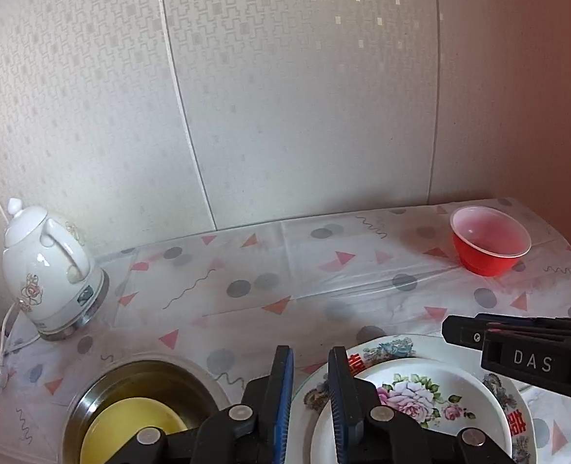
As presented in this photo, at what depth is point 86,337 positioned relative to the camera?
0.323m

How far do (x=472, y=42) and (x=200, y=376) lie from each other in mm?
605

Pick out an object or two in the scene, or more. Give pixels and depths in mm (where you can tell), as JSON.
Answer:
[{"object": "white kettle", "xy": [46, 272]}, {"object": "yellow bowl", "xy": [126, 433]}, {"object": "steel basin", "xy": [87, 404], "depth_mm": 199}, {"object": "larger floral plate", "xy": [514, 416], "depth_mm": 149}]

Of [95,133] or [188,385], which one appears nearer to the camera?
[188,385]

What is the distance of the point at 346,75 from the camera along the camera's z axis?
0.389m

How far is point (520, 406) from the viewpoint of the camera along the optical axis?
0.501 feet

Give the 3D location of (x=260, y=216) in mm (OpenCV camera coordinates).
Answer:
(-41, -26, 492)

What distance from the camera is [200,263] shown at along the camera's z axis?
417 mm

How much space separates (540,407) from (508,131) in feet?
1.706

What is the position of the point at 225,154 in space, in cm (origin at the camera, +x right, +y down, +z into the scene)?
(-8.8, -11.6, 42.8)

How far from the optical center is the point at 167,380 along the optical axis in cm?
22.7

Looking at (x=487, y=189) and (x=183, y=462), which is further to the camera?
(x=487, y=189)

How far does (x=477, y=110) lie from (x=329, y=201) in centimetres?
33.1

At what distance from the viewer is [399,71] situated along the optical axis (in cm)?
39.1

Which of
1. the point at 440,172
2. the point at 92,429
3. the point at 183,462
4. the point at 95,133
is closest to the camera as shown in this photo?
the point at 183,462

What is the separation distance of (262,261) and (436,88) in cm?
39.3

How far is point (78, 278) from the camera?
32.3cm

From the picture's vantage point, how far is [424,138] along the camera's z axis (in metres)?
0.460
